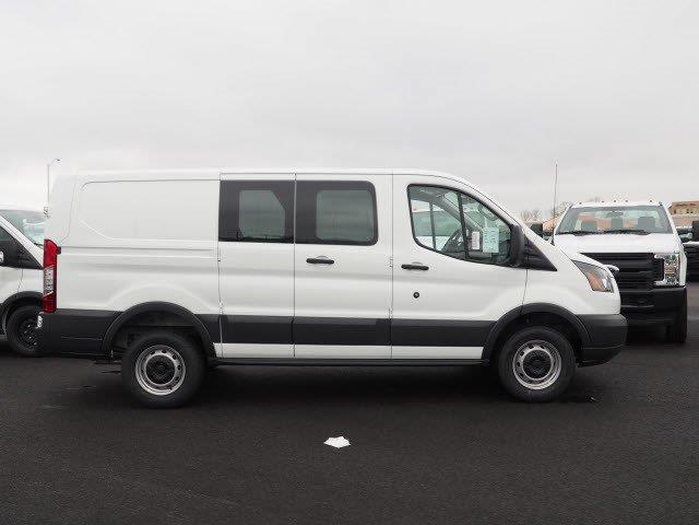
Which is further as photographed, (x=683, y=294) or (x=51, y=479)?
(x=683, y=294)

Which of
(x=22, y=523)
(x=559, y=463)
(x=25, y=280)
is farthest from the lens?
(x=25, y=280)

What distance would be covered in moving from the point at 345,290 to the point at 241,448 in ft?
5.55

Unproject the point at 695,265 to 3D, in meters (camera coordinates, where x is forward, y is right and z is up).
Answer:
(20.67, 10.80, -0.09)

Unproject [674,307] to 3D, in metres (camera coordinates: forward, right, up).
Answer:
(9.06, 4.45, -0.62)

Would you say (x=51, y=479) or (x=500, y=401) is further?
(x=500, y=401)

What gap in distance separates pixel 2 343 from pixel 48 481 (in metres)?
6.57

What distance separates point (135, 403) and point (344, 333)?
83.6 inches

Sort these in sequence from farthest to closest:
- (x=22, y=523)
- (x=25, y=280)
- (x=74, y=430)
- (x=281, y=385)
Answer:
1. (x=25, y=280)
2. (x=281, y=385)
3. (x=74, y=430)
4. (x=22, y=523)

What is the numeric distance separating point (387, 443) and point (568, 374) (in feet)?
6.67

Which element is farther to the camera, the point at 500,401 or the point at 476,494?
the point at 500,401

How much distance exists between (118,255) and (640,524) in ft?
15.0

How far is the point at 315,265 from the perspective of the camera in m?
5.88

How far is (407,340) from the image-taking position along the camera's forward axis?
235 inches

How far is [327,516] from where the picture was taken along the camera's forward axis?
3.72 metres

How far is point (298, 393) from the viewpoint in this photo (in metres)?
6.63

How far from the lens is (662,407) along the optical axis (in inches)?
236

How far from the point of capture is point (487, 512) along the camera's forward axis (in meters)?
3.77

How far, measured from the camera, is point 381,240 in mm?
5898

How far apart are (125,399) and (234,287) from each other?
5.45 ft

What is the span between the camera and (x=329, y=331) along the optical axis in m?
5.93

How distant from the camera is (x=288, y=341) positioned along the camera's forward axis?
5.96 m

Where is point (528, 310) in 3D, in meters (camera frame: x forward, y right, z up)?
(5.98, 1.62, -0.43)
